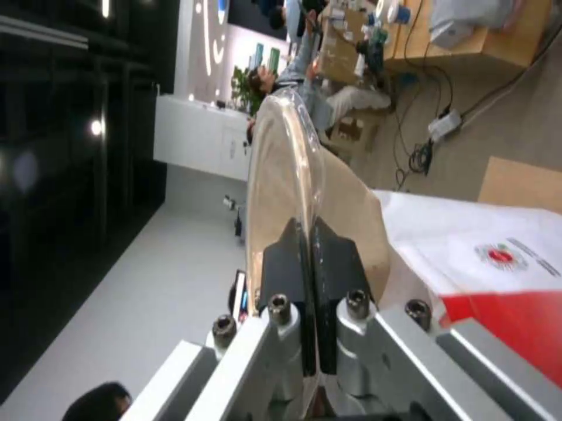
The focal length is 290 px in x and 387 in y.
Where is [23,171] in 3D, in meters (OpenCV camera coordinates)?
(-3.266, -0.424, 3.509)

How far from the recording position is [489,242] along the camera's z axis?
31.9cm

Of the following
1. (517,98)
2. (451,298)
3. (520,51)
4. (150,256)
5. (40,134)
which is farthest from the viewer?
(150,256)

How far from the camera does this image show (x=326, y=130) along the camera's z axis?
2.842 meters

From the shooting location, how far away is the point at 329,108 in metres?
2.592

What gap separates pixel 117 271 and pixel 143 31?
3.513 metres

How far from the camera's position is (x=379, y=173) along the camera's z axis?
2642 millimetres

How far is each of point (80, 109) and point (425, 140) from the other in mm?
4870

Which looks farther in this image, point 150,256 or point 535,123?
point 150,256

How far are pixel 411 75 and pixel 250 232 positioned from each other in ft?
8.207

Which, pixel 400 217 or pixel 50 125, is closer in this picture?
pixel 400 217

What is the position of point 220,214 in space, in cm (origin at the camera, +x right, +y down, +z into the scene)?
(-139.5, -2.0, 638.8)

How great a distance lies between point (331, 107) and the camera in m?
2.596

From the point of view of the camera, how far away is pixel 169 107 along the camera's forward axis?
5.567 metres

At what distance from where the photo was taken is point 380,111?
274.4 cm

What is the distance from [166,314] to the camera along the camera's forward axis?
4.219 metres

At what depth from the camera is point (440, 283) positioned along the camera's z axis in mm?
259

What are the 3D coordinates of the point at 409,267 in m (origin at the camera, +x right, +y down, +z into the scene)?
(0.125, 0.038, 0.281)

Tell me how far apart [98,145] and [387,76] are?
4.419 metres

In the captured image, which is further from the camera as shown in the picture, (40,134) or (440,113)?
(40,134)

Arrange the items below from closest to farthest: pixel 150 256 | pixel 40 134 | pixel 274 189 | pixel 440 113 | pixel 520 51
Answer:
pixel 274 189 → pixel 520 51 → pixel 440 113 → pixel 40 134 → pixel 150 256

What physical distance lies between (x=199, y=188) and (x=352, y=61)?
4.711 metres

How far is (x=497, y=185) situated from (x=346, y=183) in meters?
0.512
